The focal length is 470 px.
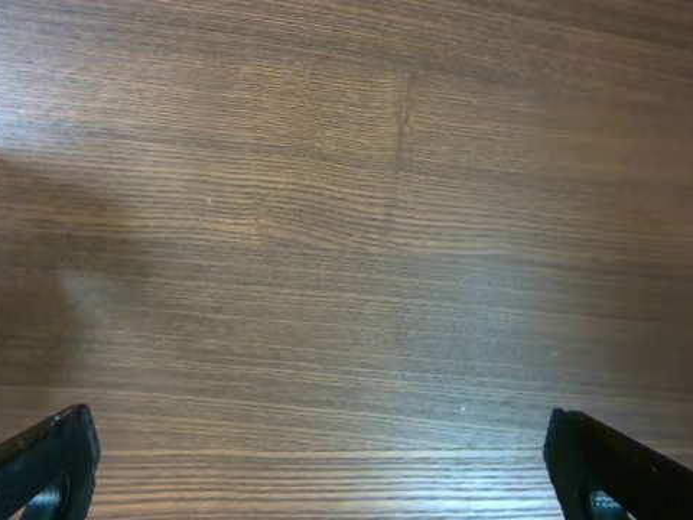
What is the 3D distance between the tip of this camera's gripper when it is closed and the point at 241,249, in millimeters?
177

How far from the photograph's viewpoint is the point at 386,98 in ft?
0.88

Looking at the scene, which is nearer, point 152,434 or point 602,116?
point 152,434

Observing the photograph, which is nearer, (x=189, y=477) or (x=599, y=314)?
(x=189, y=477)

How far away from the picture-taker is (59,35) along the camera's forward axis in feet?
0.77

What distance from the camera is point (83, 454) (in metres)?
0.09

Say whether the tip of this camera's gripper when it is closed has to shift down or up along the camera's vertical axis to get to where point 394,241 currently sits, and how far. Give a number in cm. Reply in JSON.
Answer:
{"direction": "up", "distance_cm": 4.5}

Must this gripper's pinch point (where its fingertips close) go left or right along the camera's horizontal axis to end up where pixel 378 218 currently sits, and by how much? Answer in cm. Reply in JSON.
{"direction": "right", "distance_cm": 2.1}

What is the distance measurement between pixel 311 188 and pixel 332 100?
0.166 ft

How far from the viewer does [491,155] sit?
0.28m

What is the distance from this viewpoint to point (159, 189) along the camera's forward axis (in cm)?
24.8

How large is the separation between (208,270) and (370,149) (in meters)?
0.11

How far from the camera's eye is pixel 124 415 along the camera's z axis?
0.829 ft

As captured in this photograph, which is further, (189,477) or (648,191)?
(648,191)

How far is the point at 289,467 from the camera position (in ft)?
0.89

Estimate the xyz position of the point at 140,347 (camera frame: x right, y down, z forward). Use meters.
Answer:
(-0.112, 0.048, 0.252)

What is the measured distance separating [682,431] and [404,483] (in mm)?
194

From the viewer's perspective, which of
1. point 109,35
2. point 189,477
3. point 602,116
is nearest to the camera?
point 109,35

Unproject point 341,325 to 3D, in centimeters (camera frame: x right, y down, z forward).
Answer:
(-0.3, 3.8, 27.1)

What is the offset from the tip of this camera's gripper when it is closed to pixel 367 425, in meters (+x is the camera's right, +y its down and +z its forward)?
(0.015, 0.063, 0.183)

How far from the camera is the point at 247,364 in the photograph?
0.26 metres

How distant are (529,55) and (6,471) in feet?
1.01

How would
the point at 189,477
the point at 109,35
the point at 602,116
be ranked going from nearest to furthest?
the point at 109,35 → the point at 189,477 → the point at 602,116

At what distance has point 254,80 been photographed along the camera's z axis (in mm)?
253

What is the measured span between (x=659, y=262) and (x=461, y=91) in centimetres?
17.1

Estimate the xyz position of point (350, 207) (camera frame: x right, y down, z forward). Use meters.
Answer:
(0.002, -0.030, 0.267)

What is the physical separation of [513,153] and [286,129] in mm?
136
